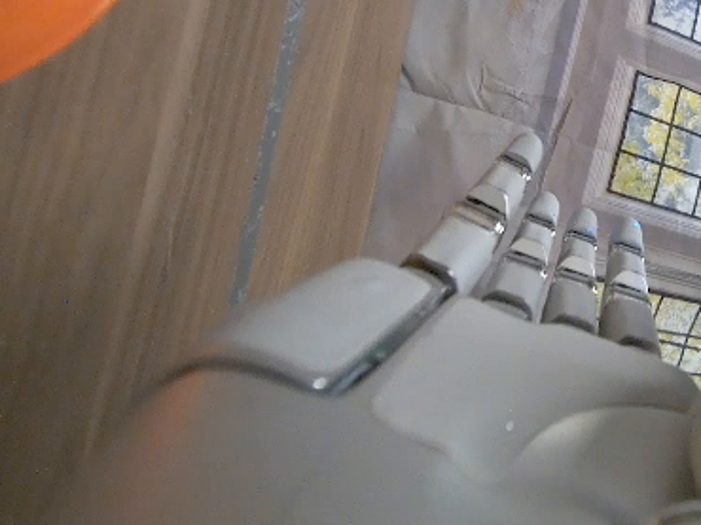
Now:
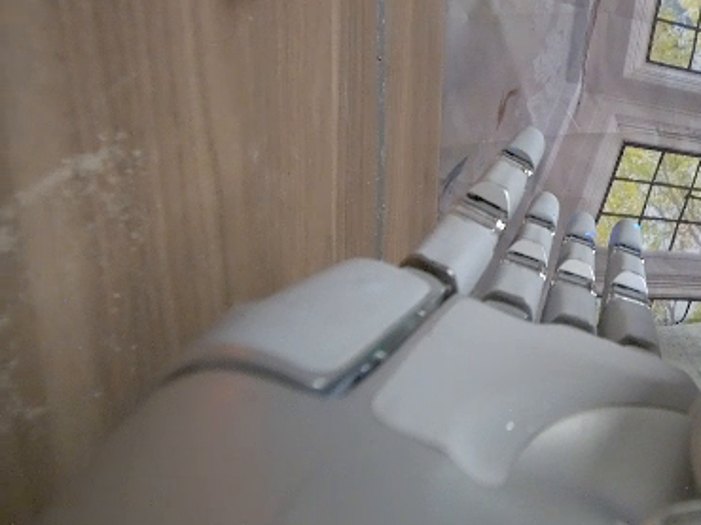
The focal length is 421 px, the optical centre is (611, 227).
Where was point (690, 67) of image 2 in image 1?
[653, 200]
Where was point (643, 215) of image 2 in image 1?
hidden
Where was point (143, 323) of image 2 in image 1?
out of view
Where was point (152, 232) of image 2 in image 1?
out of view
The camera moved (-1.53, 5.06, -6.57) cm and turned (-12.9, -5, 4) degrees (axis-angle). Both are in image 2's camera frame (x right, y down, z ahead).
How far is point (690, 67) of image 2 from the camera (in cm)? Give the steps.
Same point in image 1: (653, 200)
Lens distortion: small, but non-square pixels can throw off triangulation
Depth ≈ 64.0 cm
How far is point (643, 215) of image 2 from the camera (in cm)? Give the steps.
Same point in image 1: hidden, so can't triangulate
Depth ≈ 68.9 cm
